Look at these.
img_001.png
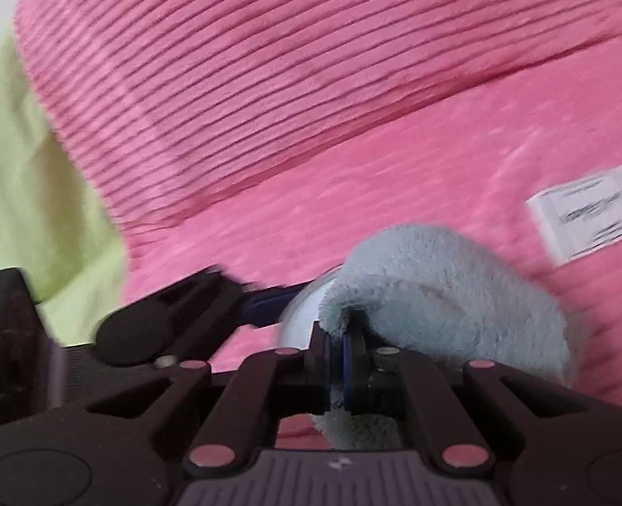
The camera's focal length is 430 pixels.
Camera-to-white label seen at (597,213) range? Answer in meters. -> 0.247 metres
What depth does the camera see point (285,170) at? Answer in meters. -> 0.546 metres
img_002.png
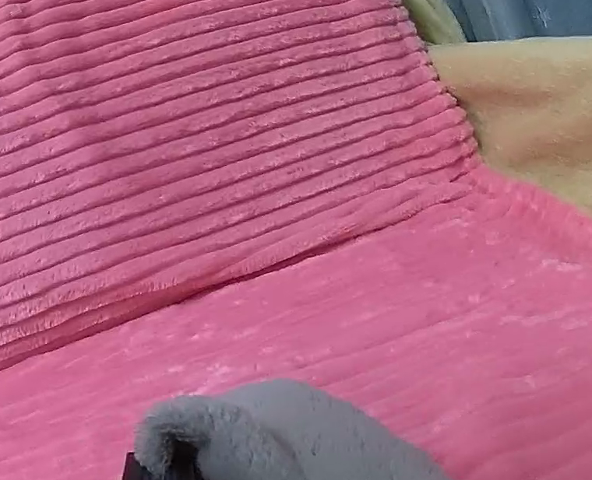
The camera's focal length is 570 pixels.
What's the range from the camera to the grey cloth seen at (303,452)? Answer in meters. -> 0.134 metres
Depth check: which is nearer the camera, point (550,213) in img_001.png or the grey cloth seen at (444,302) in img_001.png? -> The grey cloth seen at (444,302) in img_001.png
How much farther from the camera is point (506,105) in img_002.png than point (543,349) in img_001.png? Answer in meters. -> 0.404 metres
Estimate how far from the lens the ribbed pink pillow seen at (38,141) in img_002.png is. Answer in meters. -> 0.466 metres
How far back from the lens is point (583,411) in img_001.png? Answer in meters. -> 0.062 metres
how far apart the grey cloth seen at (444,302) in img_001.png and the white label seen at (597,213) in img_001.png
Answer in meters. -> 0.196 metres
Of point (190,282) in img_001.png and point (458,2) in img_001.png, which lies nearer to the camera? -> Point (190,282) in img_001.png
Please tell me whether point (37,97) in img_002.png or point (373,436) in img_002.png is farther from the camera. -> Point (37,97) in img_002.png
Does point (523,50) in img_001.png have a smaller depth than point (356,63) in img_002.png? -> Yes
